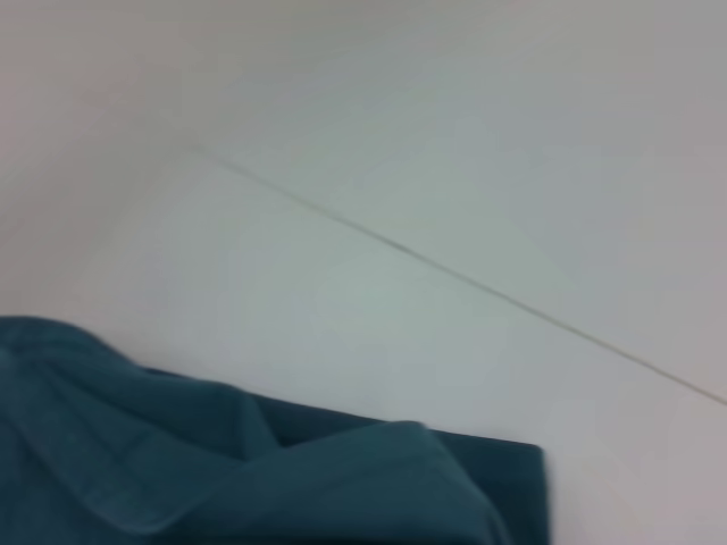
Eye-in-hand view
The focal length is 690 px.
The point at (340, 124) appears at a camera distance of 48 centimeters.
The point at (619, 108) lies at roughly 58 centimeters from the camera.
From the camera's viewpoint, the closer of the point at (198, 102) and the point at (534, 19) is the point at (198, 102).
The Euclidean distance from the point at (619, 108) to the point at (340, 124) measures 25 centimeters.
